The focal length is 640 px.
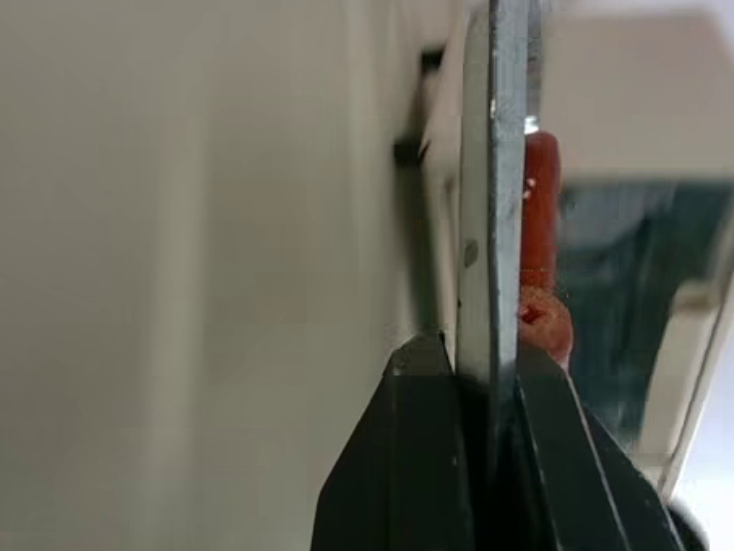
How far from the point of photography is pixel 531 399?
0.066 m

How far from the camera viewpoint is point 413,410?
6.6cm

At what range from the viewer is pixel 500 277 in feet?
0.217

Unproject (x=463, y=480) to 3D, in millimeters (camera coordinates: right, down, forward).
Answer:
(9, 19, 58)

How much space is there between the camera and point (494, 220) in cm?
6.6

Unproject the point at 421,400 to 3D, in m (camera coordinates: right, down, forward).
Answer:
(0.006, 0.013, 0.067)

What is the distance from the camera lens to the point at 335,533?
6.1 centimetres

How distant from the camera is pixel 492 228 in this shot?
6.6cm

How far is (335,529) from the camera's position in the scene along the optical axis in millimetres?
61

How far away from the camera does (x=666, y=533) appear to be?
0.057m

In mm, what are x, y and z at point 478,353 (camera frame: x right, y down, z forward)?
(12, 8, 69)

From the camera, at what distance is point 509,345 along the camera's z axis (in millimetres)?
68
